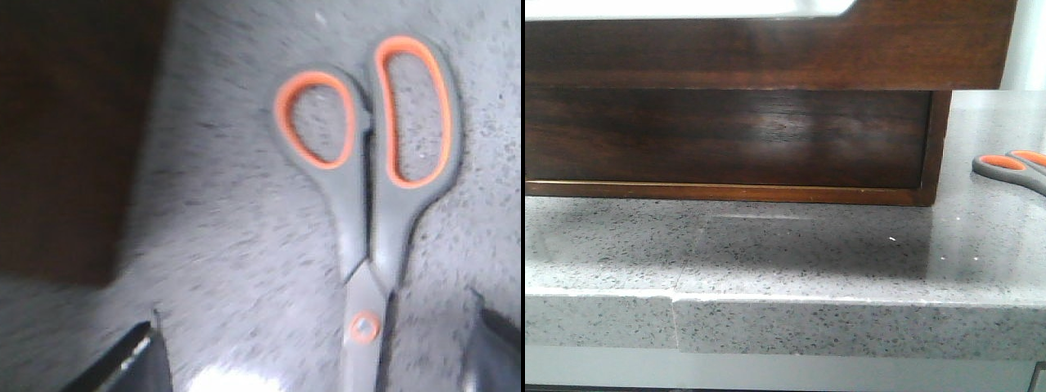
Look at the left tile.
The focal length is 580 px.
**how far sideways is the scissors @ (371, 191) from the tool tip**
2.6 cm to the right

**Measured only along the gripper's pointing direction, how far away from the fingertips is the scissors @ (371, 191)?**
Approx. 12.5 cm

